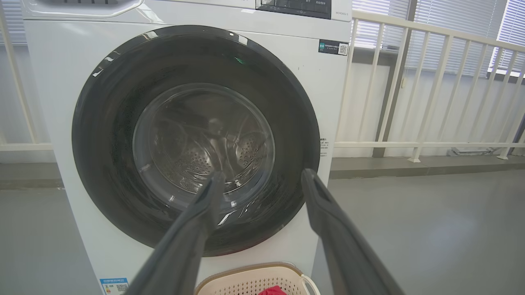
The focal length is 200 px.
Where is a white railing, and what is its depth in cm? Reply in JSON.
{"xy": [464, 140], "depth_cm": 161.9}
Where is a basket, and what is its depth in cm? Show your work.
Location: (245, 281)
Edges: (206, 278), (310, 278)
Size in the image = 310 - 206 = 104 px
Real size ≈ 25.4 cm
Depth = focal length · real size / size in the image = 200 · 25.4 / 104 = 48.8 cm
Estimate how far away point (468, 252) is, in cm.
73.3
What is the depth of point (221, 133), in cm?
44.6
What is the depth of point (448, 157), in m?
1.588
